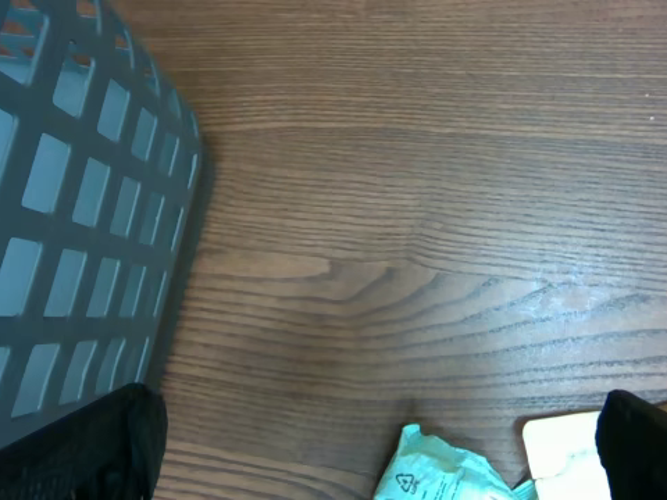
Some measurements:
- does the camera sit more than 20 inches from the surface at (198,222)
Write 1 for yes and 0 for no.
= 0
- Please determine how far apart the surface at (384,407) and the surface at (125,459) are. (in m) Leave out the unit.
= 0.194
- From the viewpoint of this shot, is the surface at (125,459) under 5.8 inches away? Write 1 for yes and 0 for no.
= 1
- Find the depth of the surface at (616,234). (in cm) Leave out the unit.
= 24.9
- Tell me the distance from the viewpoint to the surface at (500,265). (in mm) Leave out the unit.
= 261
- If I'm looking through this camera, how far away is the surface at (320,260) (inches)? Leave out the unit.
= 11.3
